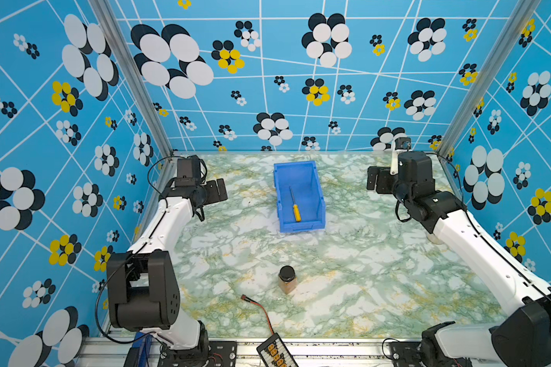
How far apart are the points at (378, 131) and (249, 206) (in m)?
0.615
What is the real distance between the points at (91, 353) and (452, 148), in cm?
142.4
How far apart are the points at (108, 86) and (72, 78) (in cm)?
13.4
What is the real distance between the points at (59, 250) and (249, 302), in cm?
50.1
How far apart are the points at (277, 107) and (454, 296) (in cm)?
85.7
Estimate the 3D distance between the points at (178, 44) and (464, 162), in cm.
109.3
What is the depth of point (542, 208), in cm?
77.8
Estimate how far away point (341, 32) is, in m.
0.886
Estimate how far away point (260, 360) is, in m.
0.739
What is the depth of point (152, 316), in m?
0.452
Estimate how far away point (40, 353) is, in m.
0.645
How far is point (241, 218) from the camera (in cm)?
102.4
